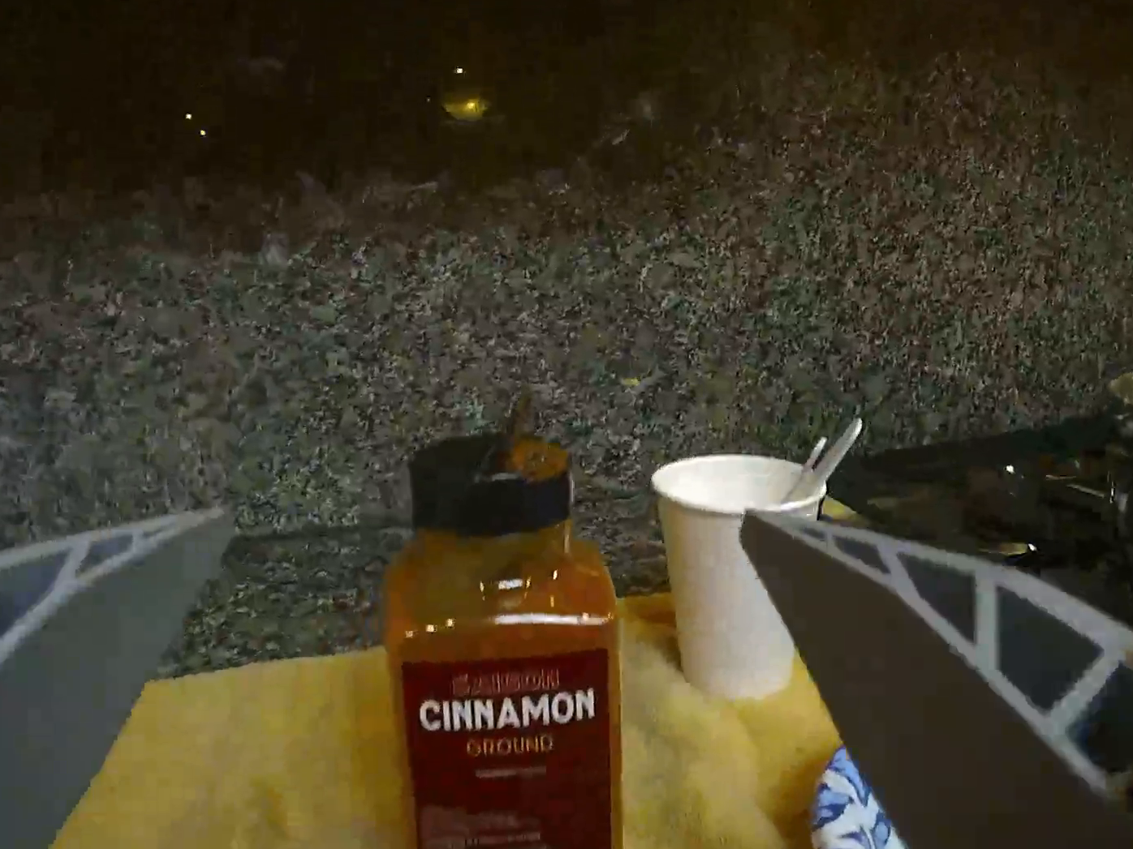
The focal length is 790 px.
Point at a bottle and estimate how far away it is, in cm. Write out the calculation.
Pixel: (500, 611)
Edge pixels: (394, 693), (618, 672)
Size in the image = sqrt((618 - 394)**2 + (693 - 672)**2) = 225 px
Real size ~ 6.9 cm
Depth = focal length * real size / size in the image = 790 * 6.9 / 225 = 24.2 cm
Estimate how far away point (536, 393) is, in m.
0.69
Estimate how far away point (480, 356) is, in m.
0.68
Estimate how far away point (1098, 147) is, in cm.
81.5
